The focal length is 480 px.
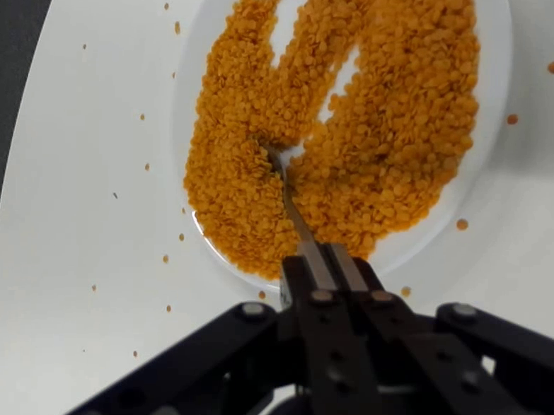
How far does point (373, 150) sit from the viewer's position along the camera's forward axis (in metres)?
0.21

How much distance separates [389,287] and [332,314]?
0.358 ft

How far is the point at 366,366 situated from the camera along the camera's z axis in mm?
94

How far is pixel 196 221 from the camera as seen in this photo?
0.922ft

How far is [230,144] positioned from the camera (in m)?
0.27

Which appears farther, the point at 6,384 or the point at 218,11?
the point at 6,384

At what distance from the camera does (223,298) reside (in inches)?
11.26

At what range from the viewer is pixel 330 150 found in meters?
0.23

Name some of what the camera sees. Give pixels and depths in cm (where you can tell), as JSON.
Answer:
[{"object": "bowl", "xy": [498, 53], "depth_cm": 18.1}, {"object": "spoon", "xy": [293, 211]}]

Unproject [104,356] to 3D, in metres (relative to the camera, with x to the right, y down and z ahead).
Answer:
(-0.137, 0.118, 0.370)

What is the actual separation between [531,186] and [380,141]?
0.06 meters

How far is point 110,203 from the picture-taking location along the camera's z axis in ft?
1.22

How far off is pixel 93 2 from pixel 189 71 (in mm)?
170

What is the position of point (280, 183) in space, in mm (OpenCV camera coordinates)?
(1, -12, 244)

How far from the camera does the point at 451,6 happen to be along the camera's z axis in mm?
193

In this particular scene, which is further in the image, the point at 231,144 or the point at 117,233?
the point at 117,233

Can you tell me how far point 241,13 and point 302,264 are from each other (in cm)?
17.5

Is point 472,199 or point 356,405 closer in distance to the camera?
point 356,405
